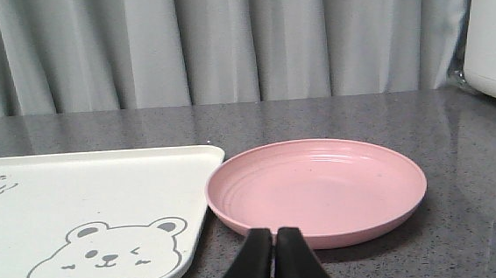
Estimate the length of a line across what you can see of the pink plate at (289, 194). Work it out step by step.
Physical size: about 18.5 cm
Endpoints: (206, 194), (423, 194)
Size in the image = 423 - 206 = 217 px
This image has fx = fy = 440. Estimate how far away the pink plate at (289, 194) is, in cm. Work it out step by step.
Depth = focal length * physical size / size in the image = 440 * 18.5 / 217 = 37.5 cm
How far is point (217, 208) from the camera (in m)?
0.374
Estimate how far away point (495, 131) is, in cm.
55.4
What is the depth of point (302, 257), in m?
0.098
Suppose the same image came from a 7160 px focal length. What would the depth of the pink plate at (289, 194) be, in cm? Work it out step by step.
Depth = focal length * physical size / size in the image = 7160 * 18.5 / 217 = 610.4 cm
